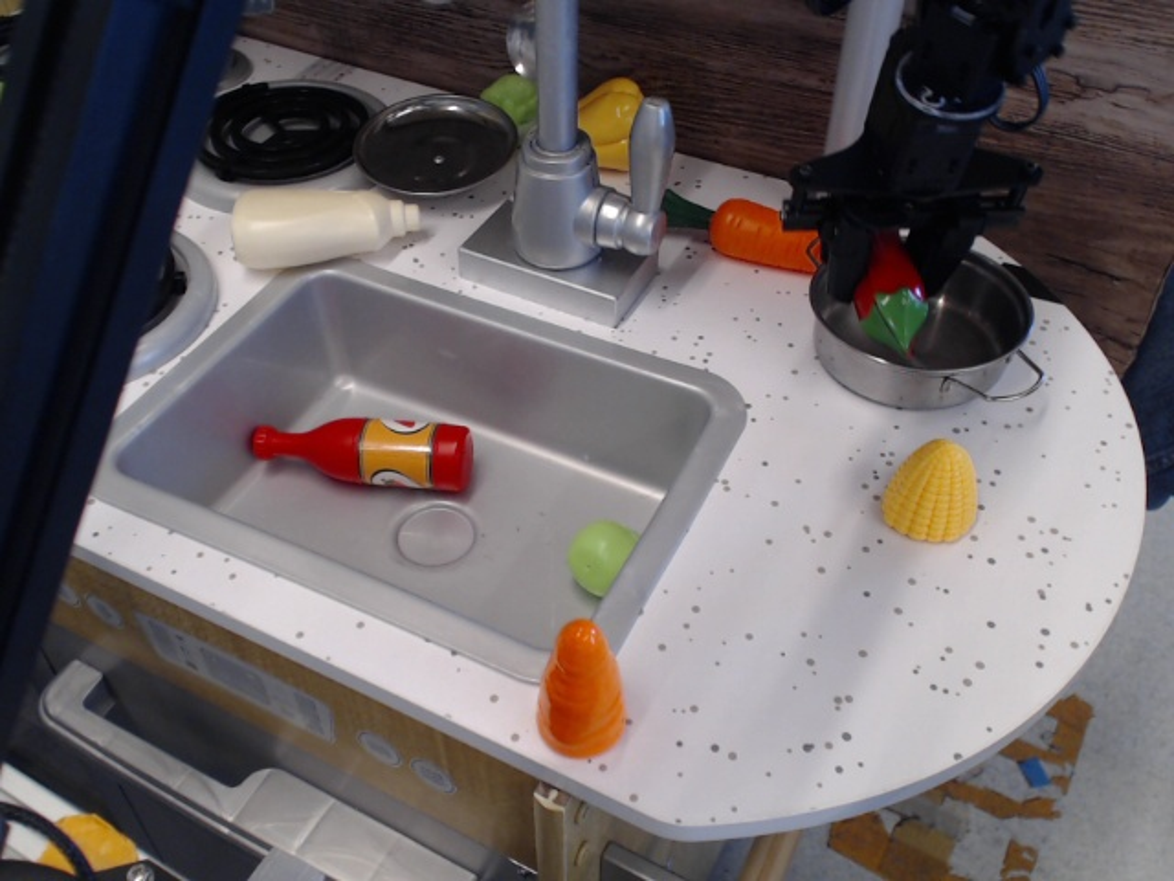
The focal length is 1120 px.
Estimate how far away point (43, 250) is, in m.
0.143
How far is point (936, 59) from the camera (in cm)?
39.7
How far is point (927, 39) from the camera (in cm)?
39.5
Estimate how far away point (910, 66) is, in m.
0.408
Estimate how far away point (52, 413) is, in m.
0.156
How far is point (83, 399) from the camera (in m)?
0.159
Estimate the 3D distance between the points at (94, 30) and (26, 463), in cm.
6.0
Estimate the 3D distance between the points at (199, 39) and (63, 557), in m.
0.080
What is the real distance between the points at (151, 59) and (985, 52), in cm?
31.8
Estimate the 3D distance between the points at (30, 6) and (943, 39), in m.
0.329
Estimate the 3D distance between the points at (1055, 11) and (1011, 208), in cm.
10.3
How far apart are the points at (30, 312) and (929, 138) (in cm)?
35.3
